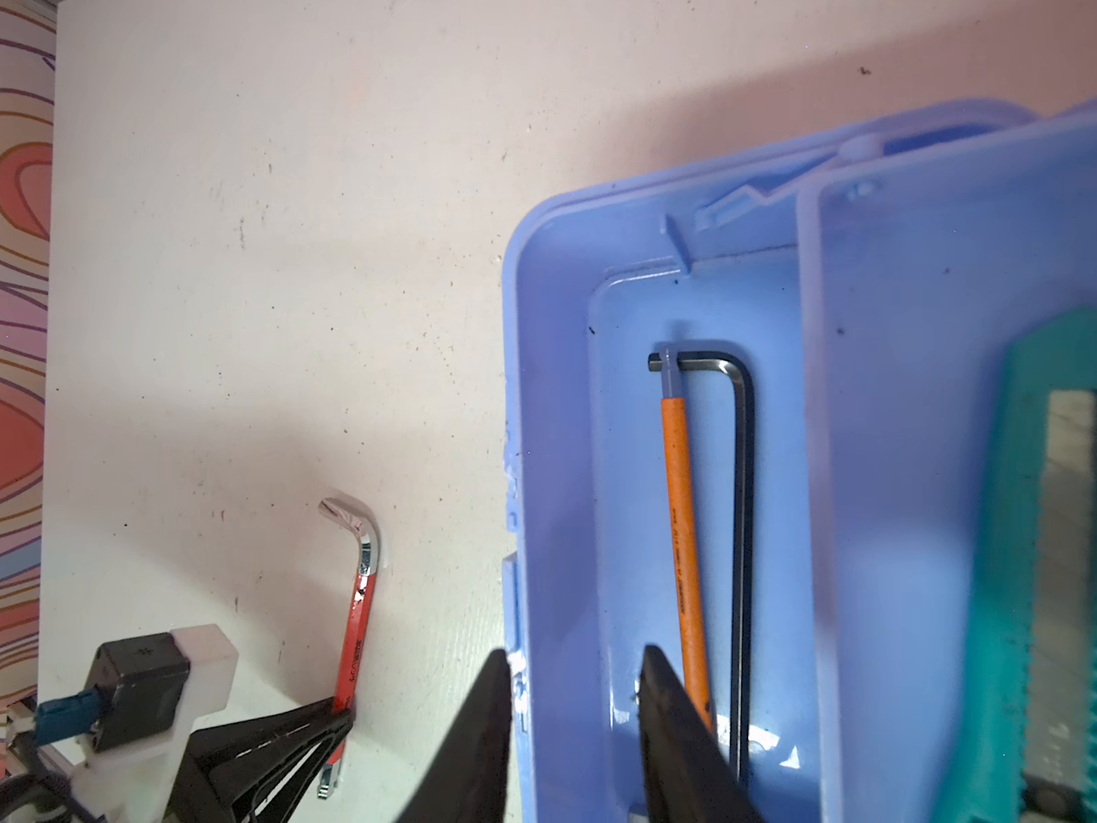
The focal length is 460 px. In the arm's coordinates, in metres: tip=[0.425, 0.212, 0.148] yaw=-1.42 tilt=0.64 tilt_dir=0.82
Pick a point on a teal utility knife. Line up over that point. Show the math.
Teal utility knife: at (1047, 749)
Where the gripper would land: (674, 535)
Offset right in the picture ≈ 0.094 m
Offset up in the picture ≈ -0.018 m
Picture right, in the arm's axes = (cos(yaw), sin(yaw)) = (cos(-1.42), sin(-1.42)) = (0.150, -0.989)
Picture up, in the arm's axes = (-sin(yaw), cos(yaw)) = (0.989, 0.150)
Move = offset right * picture right + offset up * picture up = 0.094 * (0.150, -0.989) + (-0.018) * (0.989, 0.150) = (-0.004, -0.096) m
New position = tip + move = (0.425, 0.212) + (-0.004, -0.096) = (0.421, 0.116) m
Length of the move = sqrt((-0.004)^2 + (-0.096)^2) = 0.096 m
Lined up before the move (within 0.02 m)? 0.096 >= 0.02, so no
